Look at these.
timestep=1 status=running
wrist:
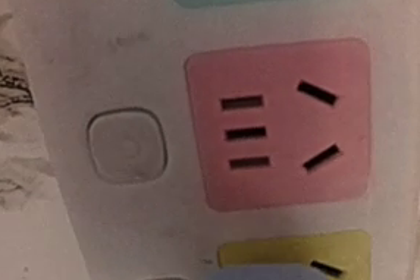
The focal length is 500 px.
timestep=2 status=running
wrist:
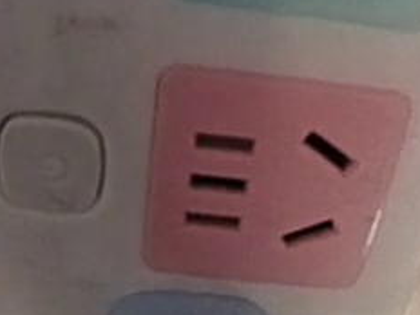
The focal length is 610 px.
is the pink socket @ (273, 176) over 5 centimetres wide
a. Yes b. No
b
